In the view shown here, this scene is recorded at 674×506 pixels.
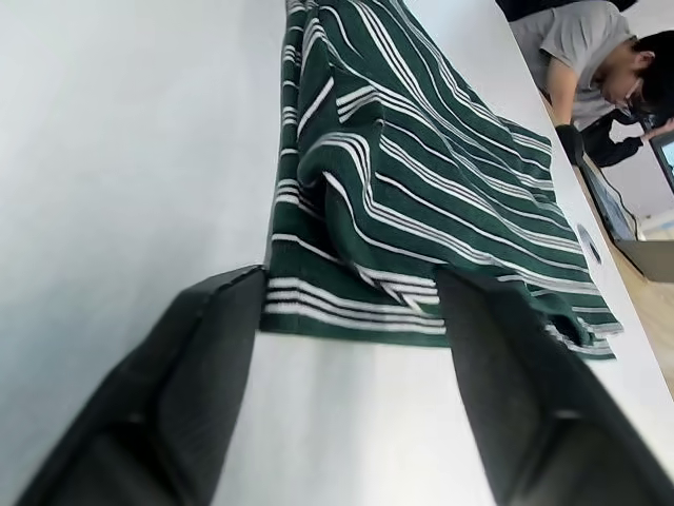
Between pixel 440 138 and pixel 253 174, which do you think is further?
pixel 440 138

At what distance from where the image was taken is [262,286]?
96 mm

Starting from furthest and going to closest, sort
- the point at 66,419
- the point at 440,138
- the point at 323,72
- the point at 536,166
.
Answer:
the point at 536,166, the point at 440,138, the point at 323,72, the point at 66,419

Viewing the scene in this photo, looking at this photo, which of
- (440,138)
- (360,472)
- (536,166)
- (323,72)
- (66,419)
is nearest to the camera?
(66,419)

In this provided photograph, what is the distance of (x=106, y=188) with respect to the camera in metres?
0.094

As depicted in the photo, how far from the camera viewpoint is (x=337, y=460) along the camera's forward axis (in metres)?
0.103

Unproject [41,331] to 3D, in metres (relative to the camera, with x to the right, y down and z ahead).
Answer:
(-0.071, 0.015, 0.075)

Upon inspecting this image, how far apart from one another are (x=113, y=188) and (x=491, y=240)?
0.204 metres

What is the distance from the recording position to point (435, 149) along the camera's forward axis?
19.9 centimetres

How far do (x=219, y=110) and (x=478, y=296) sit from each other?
11.5cm

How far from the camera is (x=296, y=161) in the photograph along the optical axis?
0.129 meters

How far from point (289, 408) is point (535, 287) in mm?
214

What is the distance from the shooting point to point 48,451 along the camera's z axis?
6.8cm

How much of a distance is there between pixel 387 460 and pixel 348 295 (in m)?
0.059

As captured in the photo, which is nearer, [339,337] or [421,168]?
[339,337]

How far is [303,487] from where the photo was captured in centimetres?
9.4

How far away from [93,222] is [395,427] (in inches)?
4.69

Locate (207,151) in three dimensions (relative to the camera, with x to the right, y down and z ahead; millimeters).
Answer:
(-48, -42, 116)

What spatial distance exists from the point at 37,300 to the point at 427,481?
13.5 cm

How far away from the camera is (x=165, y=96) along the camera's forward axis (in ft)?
0.377

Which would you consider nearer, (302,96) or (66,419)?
(66,419)

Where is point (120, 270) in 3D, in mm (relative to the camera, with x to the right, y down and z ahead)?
(-61, 1, 89)

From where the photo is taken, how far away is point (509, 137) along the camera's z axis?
0.316 metres
